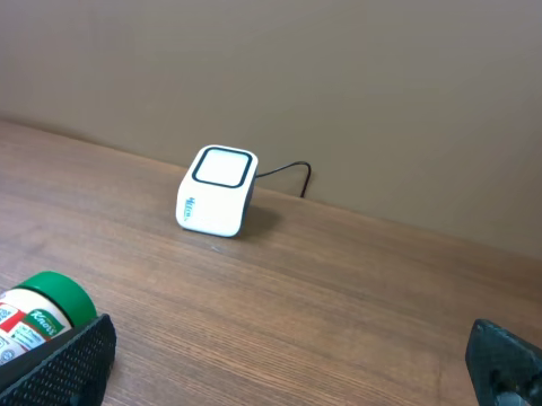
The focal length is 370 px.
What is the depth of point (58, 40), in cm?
67.5
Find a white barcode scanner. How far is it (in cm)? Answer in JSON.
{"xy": [218, 182], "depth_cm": 49.6}
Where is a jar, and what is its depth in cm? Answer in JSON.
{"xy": [44, 308], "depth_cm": 25.6}
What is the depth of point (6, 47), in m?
0.712
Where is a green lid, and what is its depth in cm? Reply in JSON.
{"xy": [50, 283], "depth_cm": 27.4}
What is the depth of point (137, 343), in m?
0.317
